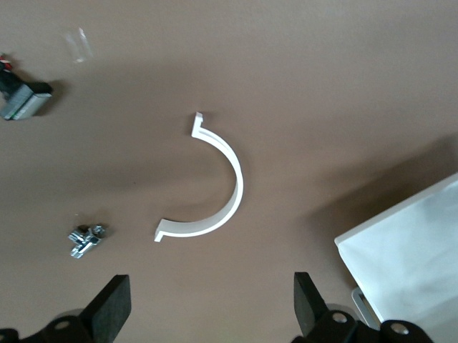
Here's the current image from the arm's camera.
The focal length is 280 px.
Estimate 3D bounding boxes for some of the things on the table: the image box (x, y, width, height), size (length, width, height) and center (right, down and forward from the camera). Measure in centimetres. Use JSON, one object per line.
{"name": "shiny metal connector", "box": [68, 224, 37, 35], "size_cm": [6.2, 3.5, 1.7], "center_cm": [-21.3, 9.9, 40.6]}
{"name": "white curved plastic part", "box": [155, 112, 88, 130], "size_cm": [18.8, 9.6, 2.0], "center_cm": [-3.1, 2.5, 38.5]}

